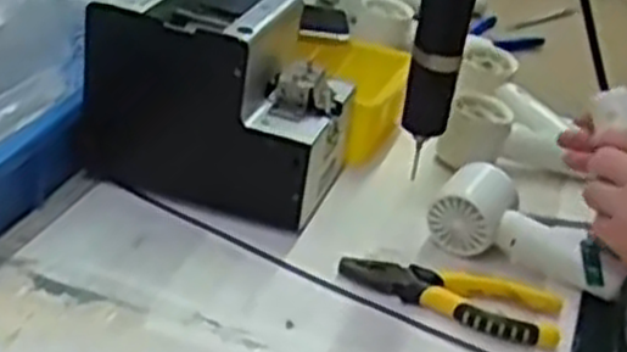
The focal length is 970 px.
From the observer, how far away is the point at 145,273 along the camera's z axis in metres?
0.659

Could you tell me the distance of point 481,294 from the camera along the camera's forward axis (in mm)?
675

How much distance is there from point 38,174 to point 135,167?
7.3cm

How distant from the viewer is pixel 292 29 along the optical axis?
2.469ft

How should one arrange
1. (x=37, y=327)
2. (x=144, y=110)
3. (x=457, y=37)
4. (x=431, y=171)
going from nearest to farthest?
(x=37, y=327) → (x=457, y=37) → (x=144, y=110) → (x=431, y=171)

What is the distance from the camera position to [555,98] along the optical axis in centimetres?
115.0

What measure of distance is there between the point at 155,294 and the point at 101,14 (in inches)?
7.90

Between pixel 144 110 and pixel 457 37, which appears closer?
pixel 457 37

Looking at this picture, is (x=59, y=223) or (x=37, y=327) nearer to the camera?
(x=37, y=327)

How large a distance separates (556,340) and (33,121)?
16.01 inches

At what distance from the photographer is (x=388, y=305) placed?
25.92 inches

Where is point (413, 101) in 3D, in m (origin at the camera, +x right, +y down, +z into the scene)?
(0.070, -0.052, 0.681)

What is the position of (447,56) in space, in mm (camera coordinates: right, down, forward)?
(91, -81, 654)

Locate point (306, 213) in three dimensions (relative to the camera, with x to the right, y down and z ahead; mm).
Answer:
(-5, 28, 723)

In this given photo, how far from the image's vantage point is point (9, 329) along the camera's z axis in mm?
584

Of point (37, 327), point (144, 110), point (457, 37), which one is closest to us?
point (37, 327)

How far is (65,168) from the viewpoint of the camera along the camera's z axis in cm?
73.2

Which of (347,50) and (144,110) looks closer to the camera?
(144,110)

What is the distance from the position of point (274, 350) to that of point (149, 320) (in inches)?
3.25

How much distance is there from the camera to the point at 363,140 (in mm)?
804

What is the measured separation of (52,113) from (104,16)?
0.093 meters

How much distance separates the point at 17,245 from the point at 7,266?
28 mm

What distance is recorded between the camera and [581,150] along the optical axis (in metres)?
0.703
